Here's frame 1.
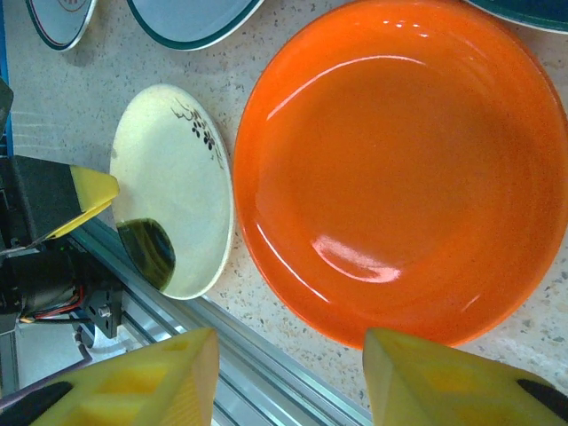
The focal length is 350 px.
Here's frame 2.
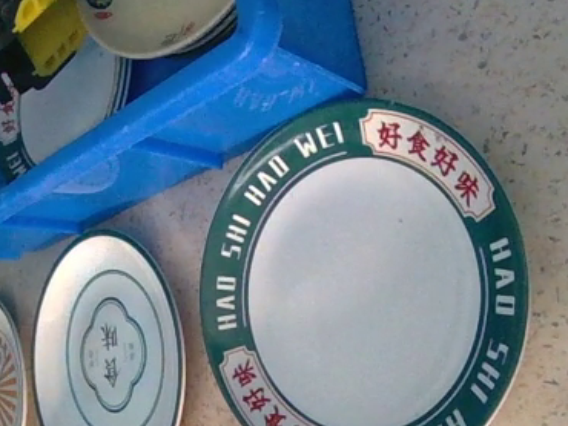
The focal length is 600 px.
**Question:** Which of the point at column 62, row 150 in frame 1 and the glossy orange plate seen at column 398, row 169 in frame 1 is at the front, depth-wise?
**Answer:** The glossy orange plate seen at column 398, row 169 in frame 1.

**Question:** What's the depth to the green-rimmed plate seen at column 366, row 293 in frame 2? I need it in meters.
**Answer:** About 0.285 metres.

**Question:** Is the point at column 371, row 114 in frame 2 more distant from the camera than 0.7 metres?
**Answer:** No.

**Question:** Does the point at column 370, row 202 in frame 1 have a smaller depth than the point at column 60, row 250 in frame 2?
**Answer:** Yes.

